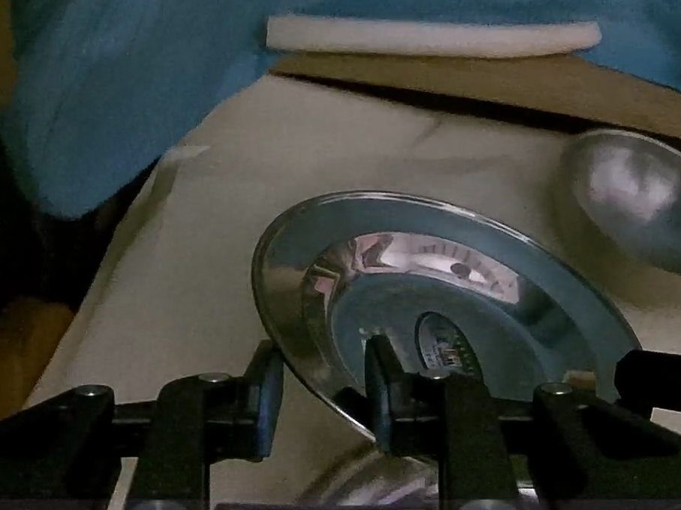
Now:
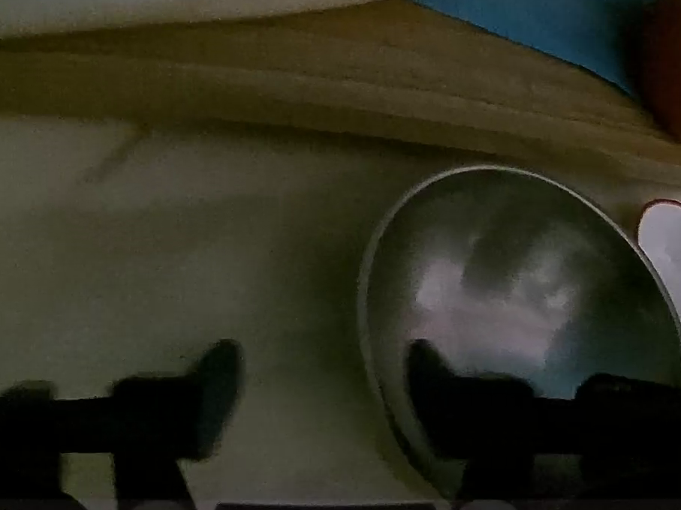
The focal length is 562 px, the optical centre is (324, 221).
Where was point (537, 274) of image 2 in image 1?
[649, 185]
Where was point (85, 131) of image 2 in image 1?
[409, 117]
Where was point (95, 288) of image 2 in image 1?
[426, 180]
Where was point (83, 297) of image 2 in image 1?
[420, 182]
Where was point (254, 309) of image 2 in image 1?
[506, 196]
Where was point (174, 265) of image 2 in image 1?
[464, 175]
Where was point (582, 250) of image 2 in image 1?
[671, 171]
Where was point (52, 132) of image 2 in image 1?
[391, 115]
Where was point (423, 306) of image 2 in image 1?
[590, 195]
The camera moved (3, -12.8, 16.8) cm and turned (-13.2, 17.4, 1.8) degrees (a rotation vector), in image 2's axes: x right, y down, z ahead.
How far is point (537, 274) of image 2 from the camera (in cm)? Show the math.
Same point in image 1: (649, 185)
Lens distortion: too large to triangulate
Depth ~ 19.2 cm
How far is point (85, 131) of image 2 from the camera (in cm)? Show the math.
Same point in image 1: (409, 117)
Lens distortion: too large to triangulate
Depth ~ 19.4 cm
